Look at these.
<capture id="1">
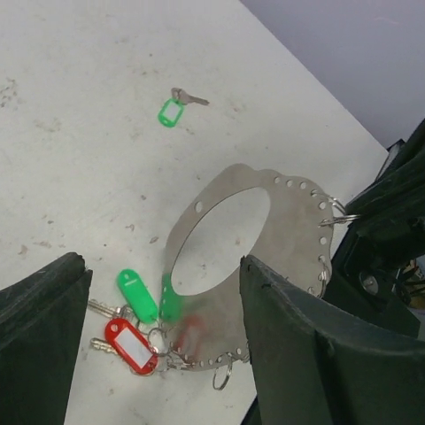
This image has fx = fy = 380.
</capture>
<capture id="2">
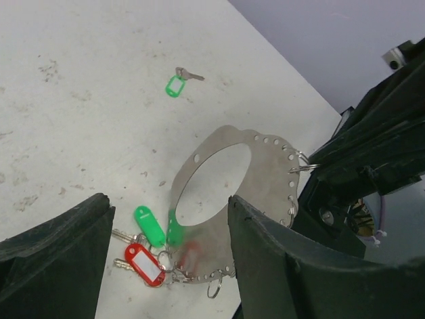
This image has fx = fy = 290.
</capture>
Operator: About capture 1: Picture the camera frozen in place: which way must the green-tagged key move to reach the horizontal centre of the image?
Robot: right
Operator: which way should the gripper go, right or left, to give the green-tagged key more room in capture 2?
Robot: right
